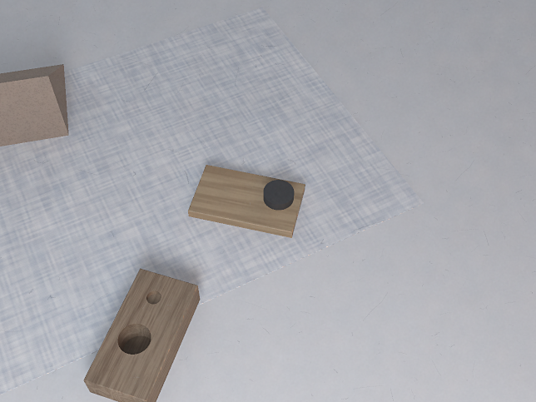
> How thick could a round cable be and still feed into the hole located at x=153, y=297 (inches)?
0.4
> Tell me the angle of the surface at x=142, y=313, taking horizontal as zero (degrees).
0
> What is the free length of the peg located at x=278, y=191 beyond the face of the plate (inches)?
0.3
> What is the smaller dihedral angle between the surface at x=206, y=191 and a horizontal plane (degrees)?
0
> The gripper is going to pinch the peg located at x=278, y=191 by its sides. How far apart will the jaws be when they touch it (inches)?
1.0
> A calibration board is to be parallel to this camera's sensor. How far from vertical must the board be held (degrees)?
54
